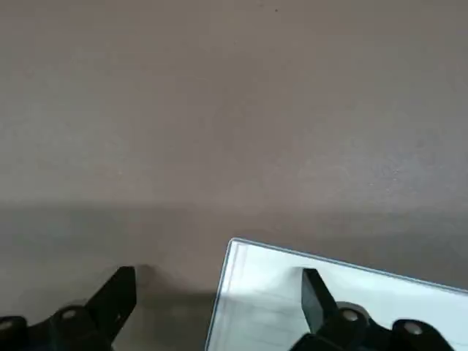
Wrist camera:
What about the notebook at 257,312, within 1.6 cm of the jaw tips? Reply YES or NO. NO
